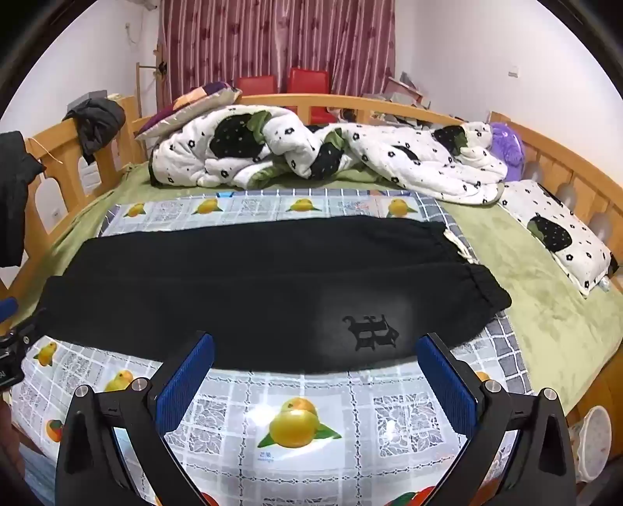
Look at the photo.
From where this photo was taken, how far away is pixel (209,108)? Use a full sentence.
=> The distance from the camera to pixel (209,108) is 24.0 inches.
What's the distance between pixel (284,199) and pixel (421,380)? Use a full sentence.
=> Pixel (284,199) and pixel (421,380) sit about 20.1 inches from each other.
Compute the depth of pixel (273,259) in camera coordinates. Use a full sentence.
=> From the lens, pixel (273,259) is about 16.8 inches away.
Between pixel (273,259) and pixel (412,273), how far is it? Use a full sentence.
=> The real-world distance between pixel (412,273) and pixel (273,259) is approximately 9.5 inches.
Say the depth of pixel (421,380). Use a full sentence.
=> Pixel (421,380) lies at roughly 10.5 inches from the camera.
